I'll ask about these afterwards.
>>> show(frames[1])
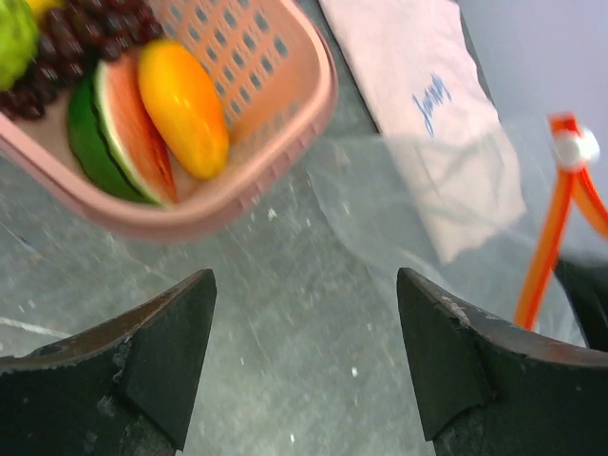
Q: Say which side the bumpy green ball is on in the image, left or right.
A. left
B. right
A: A
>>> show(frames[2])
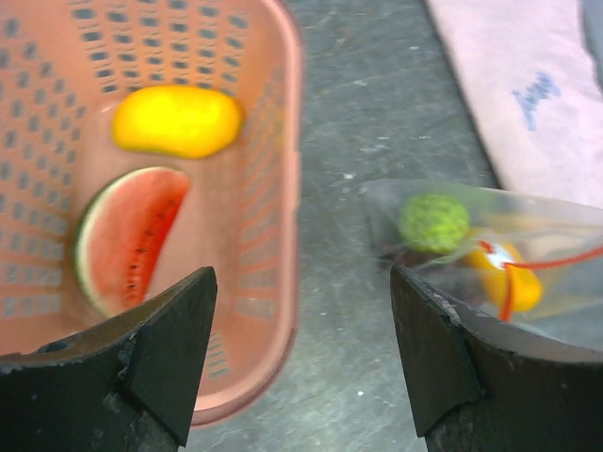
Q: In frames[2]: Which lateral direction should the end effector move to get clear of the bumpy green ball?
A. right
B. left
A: B
